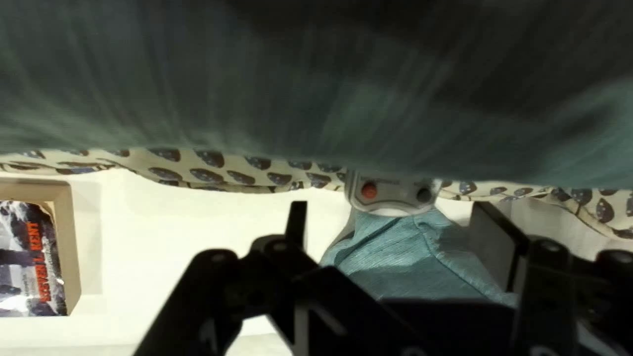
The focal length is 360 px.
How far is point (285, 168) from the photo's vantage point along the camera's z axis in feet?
0.618

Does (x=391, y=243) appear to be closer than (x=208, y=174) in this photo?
No

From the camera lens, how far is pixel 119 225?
30.0cm

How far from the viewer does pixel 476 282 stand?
0.296m

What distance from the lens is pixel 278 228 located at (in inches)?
13.09

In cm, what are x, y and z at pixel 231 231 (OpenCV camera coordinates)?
(-7.8, 4.6, 32.3)

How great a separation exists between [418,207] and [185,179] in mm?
121

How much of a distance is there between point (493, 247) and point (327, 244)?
0.222 meters

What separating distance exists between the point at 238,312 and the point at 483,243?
0.331 ft

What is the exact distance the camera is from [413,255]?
0.327 meters

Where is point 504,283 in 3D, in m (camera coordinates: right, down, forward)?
(0.068, 0.038, 0.134)

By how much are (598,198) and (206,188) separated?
0.250 meters

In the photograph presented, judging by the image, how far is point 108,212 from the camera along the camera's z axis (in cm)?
29.4

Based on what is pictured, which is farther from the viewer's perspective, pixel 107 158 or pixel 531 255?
pixel 107 158

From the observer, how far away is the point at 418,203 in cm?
16.8

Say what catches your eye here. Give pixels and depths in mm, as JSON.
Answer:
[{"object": "book", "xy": [34, 257], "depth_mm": 266}, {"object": "pale remote control", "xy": [394, 193], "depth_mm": 163}]

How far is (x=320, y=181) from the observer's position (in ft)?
0.679

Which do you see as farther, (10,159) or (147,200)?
(147,200)
